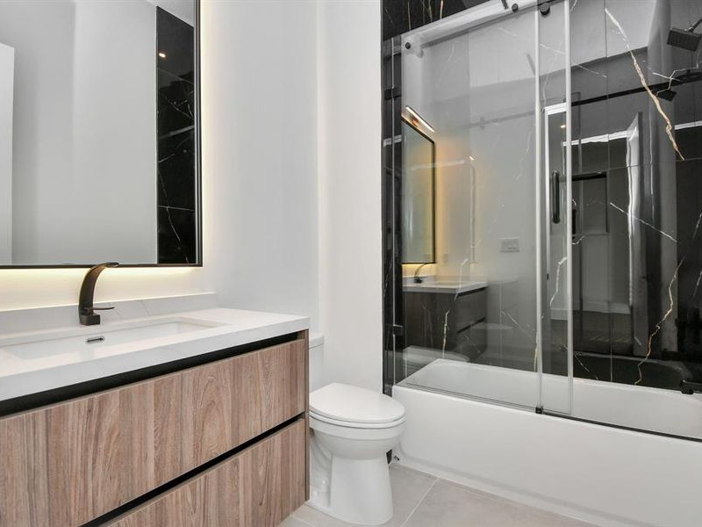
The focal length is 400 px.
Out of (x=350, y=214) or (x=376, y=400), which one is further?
(x=350, y=214)

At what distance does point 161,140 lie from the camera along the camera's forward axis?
1582mm

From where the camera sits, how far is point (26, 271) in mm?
1225

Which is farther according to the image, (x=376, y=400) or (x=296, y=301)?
(x=296, y=301)

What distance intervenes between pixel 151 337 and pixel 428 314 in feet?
4.31

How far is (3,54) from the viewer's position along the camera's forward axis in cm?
118

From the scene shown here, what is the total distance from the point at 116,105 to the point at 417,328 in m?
1.65

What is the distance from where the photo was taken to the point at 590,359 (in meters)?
1.89

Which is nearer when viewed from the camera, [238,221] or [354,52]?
[238,221]

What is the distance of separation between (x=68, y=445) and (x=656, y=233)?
2209 millimetres

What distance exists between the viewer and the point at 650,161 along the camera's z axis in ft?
5.84

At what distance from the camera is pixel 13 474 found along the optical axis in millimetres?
725

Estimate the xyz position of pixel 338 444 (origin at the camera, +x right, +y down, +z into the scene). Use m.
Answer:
(-0.05, 0.74, 1.62)

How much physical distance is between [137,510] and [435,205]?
171 centimetres

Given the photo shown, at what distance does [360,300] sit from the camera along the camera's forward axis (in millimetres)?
2166

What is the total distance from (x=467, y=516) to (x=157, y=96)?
6.89 ft

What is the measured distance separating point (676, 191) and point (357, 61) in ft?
5.42

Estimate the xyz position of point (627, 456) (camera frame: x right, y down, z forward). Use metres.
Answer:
(1.07, 0.75, 1.54)

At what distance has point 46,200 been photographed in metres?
1.26

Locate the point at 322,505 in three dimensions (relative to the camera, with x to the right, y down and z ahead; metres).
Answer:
(-0.12, 1.04, 1.72)

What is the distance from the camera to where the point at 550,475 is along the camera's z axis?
167 centimetres
